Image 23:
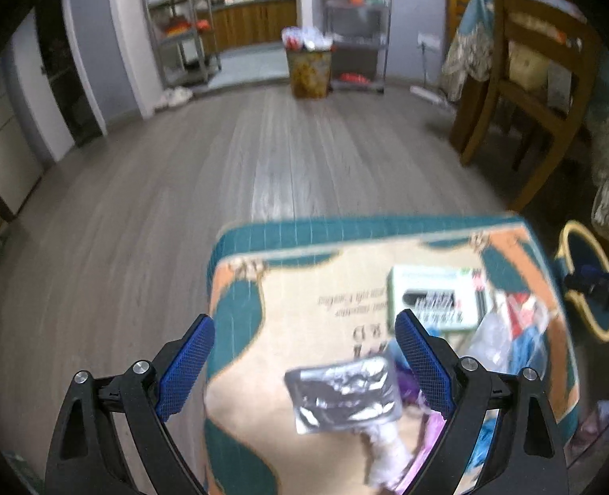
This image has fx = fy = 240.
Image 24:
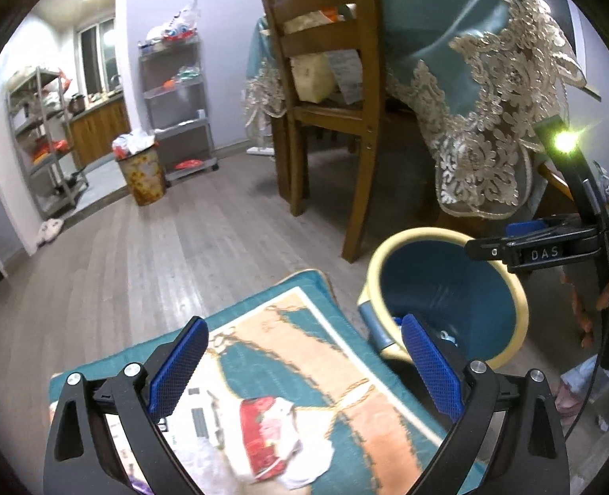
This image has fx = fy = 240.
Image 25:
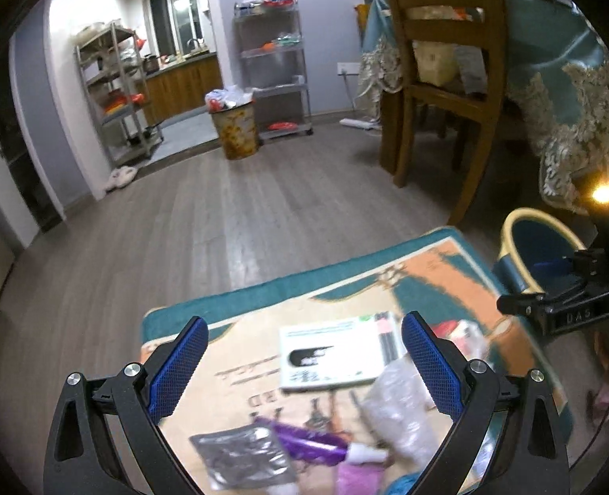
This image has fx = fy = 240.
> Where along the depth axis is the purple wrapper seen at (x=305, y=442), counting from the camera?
It's about 6.5 in away.
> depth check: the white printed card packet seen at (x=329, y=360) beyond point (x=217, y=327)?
No
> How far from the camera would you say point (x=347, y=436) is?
7.3 in or so.
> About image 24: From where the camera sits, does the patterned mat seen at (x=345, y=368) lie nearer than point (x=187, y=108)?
Yes
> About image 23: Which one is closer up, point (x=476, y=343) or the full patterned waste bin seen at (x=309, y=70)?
Point (x=476, y=343) is nearer the lens.
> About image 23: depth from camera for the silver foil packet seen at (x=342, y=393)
Approximately 7.0 in.
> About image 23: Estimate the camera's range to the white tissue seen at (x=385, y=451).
Close to 5.6 in.
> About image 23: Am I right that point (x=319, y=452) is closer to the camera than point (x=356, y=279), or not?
Yes
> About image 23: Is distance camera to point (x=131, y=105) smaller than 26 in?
No
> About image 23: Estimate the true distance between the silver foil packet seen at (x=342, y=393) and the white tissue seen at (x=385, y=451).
It's about 2.7 in.
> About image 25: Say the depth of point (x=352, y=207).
Looks like 32.0 in.
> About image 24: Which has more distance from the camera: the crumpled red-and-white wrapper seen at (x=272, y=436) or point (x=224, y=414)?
My answer is point (x=224, y=414).
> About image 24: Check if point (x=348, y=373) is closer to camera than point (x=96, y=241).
Yes
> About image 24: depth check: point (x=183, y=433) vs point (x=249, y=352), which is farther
Point (x=249, y=352) is the farther one.
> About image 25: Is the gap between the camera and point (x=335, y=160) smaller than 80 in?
Yes
